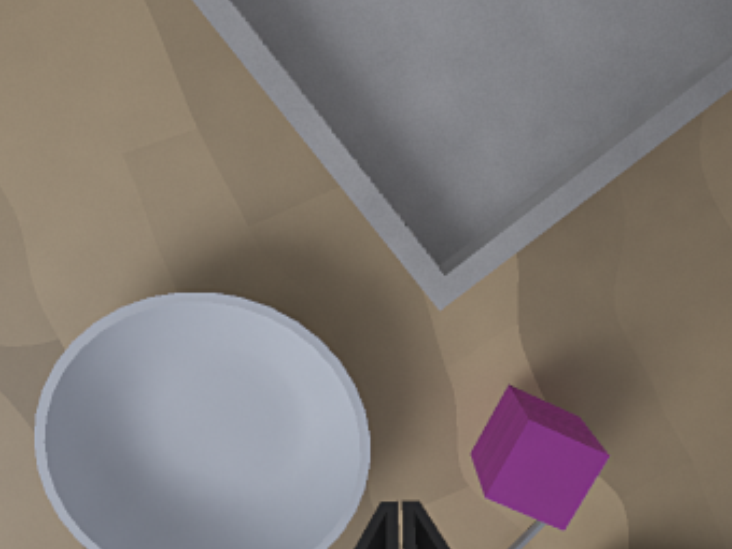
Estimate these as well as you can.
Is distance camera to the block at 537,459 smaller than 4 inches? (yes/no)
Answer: No
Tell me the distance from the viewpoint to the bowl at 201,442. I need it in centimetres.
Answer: About 21.7 centimetres
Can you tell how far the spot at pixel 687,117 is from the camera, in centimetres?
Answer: About 18.2 centimetres
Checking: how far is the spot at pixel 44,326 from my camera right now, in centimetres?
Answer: About 21.3 centimetres
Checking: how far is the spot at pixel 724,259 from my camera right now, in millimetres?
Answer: About 209 millimetres
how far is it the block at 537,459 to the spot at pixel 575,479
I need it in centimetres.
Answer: About 1.4 centimetres
